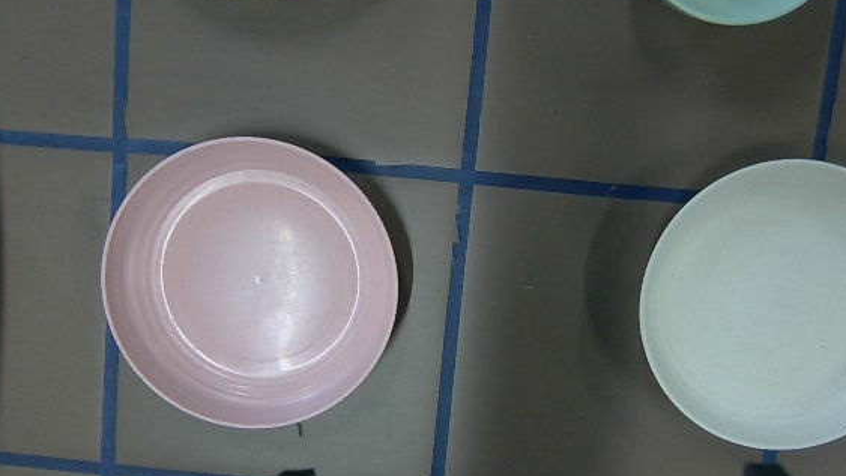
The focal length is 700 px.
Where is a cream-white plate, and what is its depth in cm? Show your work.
Position in the image: (789, 283)
Edges: (787, 159), (787, 448)
Span in pixels = 448 − 159 = 289 px
Actual span ≈ 20.2 cm
Depth = focal length × actual span ÷ span in pixels = 700 × 20.2 ÷ 289 = 48.9 cm
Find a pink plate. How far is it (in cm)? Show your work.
Position in the image: (248, 274)
Edges: (116, 216), (382, 349)
Span in pixels = √((382 − 116)² + (349 − 216)²) = 297 px
Actual span ≈ 20.1 cm
Depth = focal length × actual span ÷ span in pixels = 700 × 20.1 ÷ 297 = 47.4 cm
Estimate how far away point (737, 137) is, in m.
0.486
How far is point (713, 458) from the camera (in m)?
0.515
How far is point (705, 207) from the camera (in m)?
0.466
